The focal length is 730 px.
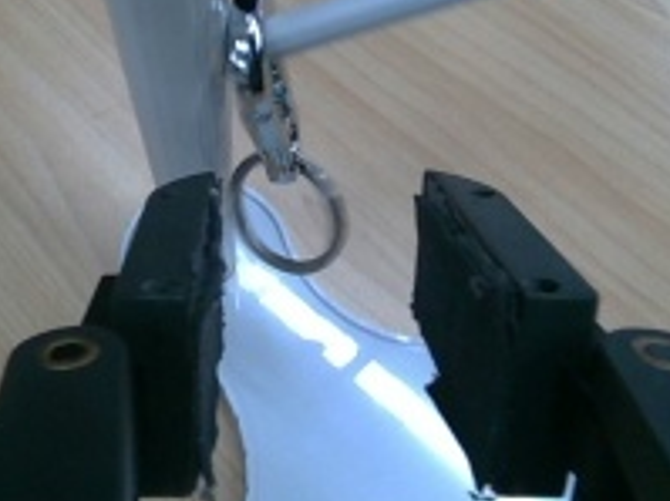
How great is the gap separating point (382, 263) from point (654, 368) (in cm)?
19.4

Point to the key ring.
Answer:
(281,200)

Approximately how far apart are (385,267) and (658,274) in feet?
0.32

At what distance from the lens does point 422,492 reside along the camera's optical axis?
0.755 feet

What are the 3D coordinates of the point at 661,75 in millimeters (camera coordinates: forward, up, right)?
(300, 70, 129)

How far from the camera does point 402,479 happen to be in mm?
231

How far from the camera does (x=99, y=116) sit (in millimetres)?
271

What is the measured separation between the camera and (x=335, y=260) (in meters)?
0.26

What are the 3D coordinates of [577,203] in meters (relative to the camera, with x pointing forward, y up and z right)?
(0.279, 0.018, 0.088)

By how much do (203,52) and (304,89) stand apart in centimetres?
16.7

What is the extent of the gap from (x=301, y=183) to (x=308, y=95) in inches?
1.48

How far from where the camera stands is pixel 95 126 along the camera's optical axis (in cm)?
27.0

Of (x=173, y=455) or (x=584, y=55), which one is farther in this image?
(x=584, y=55)

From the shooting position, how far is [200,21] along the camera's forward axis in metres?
0.11

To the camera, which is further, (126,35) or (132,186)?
(132,186)

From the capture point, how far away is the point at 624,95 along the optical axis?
0.30 metres

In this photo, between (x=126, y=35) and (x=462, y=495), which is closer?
(x=126, y=35)

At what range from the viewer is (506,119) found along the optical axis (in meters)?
0.29
